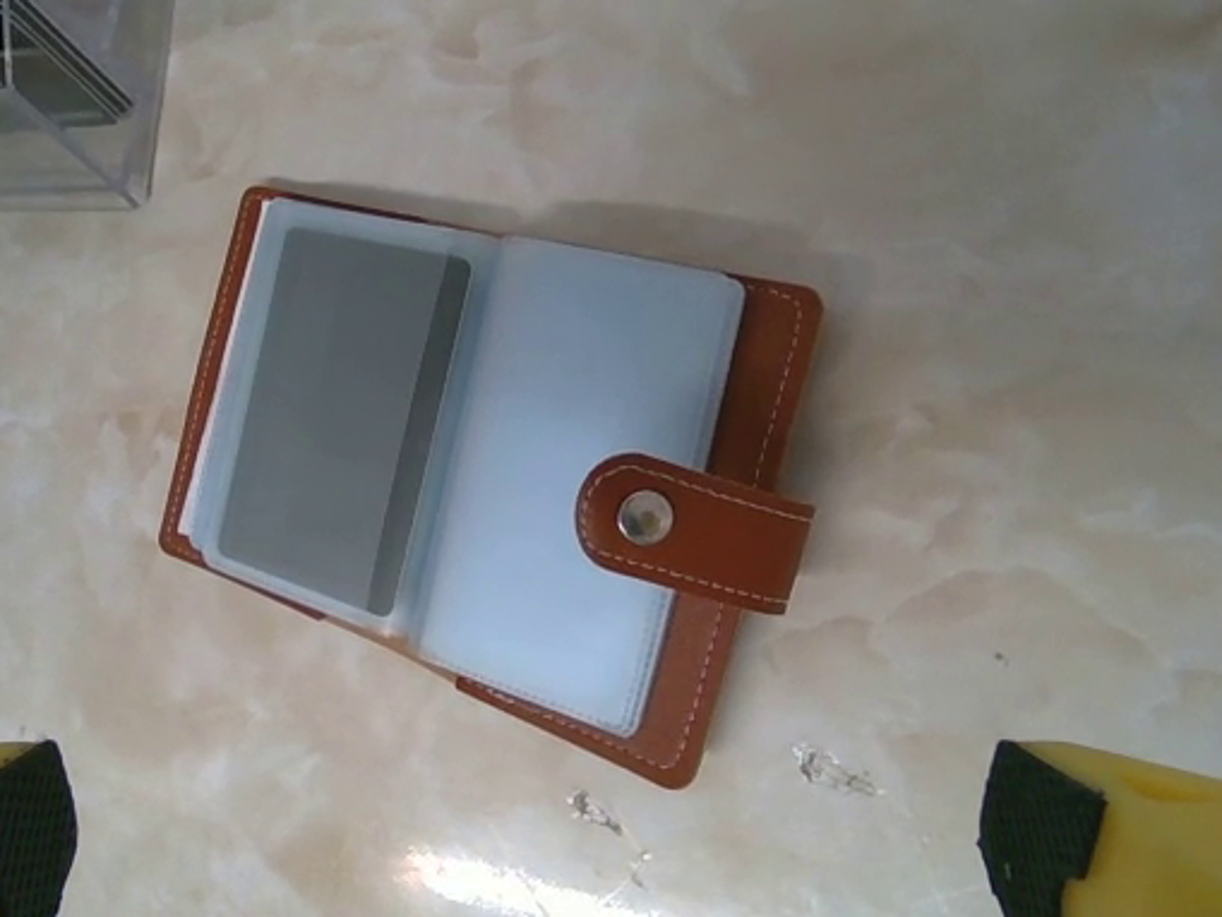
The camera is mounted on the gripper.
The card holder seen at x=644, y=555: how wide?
Around 97 mm.
